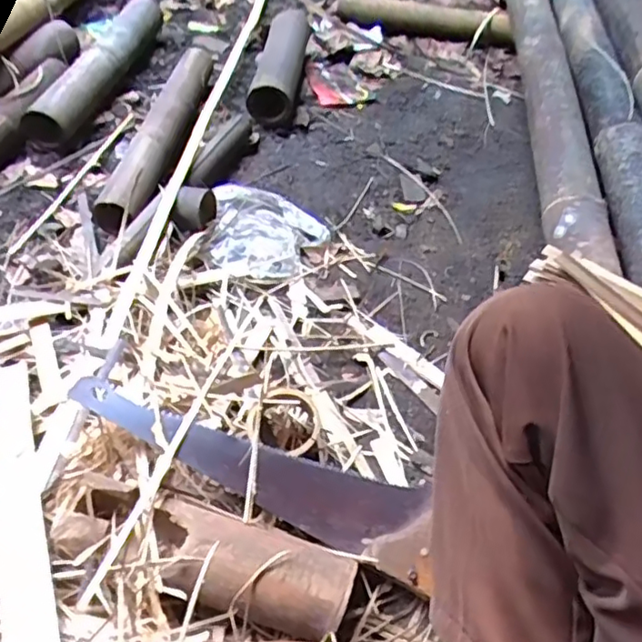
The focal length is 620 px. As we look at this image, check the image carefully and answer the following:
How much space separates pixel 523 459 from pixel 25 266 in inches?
30.99

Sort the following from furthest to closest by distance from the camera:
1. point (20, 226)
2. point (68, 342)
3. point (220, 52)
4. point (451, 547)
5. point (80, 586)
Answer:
1. point (220, 52)
2. point (20, 226)
3. point (68, 342)
4. point (80, 586)
5. point (451, 547)

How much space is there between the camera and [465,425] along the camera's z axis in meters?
0.44

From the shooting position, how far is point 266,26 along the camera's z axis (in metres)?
1.39

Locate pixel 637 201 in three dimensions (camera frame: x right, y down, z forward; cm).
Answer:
(45.3, -17.0, 87.8)

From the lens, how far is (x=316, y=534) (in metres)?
0.63

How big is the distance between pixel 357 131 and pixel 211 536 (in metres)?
0.86

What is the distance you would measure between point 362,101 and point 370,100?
1.7cm

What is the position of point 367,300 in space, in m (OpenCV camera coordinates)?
(0.070, -0.030, 0.918)

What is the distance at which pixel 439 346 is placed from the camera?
86.7 cm

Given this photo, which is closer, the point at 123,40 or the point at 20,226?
the point at 20,226

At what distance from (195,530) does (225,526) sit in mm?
28

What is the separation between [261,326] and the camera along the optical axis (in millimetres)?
849

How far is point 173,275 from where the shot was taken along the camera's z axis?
0.88 metres

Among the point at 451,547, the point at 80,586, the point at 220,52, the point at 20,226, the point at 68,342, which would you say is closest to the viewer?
the point at 451,547

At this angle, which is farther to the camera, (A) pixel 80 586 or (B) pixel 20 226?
(B) pixel 20 226

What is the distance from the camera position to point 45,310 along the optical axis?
82.8 centimetres

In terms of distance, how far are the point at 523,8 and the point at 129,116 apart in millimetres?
890

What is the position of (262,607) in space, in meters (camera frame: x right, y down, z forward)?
(-0.055, 0.272, 0.582)

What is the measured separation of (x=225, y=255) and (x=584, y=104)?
66.6 cm

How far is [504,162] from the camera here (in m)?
1.17

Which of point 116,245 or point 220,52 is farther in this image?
point 220,52

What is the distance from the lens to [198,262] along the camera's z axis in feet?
3.03
